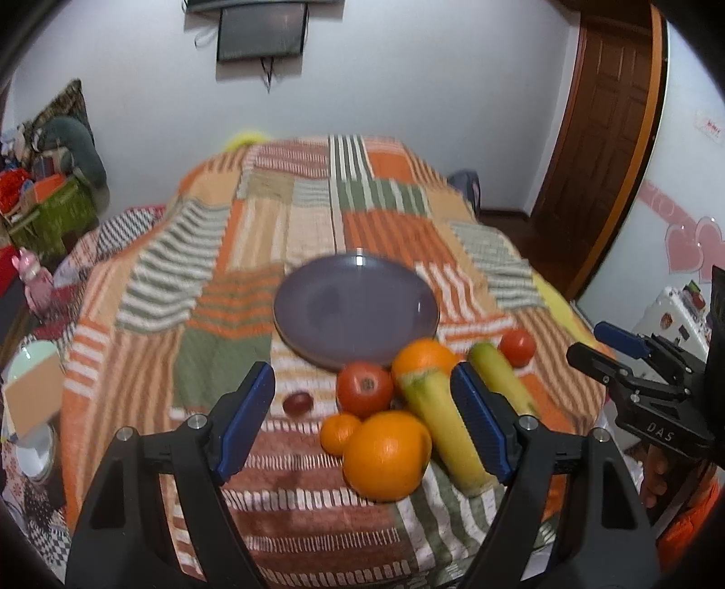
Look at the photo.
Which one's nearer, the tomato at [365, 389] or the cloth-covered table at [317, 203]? The tomato.
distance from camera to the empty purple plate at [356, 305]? 33.6cm.
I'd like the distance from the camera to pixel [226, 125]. 106.3cm.
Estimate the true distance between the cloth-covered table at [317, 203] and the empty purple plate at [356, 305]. 27.7cm.
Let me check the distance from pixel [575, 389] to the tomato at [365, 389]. 28.5cm.
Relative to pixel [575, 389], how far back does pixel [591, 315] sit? 78.4cm.
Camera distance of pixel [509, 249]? 51.8cm.
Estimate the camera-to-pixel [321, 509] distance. 14.8cm.
